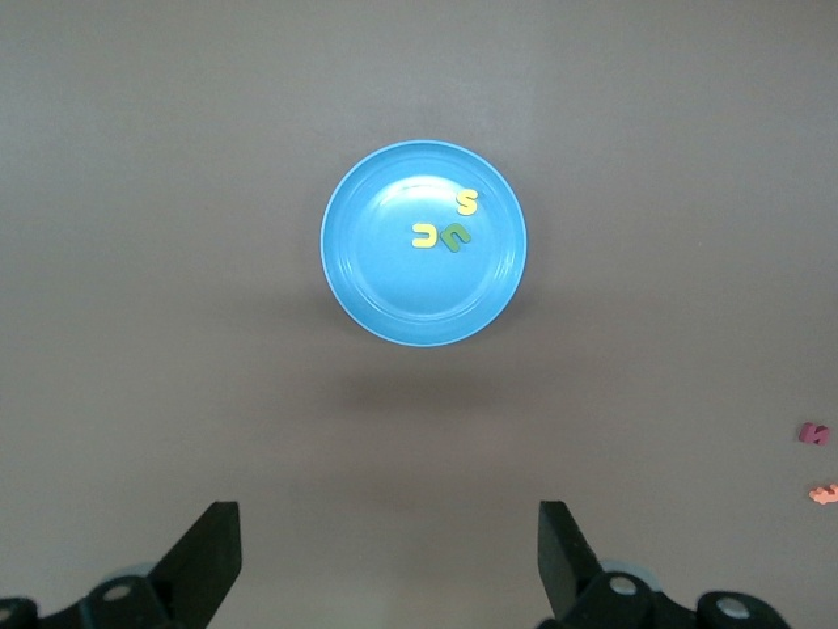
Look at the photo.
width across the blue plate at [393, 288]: 19.7 cm
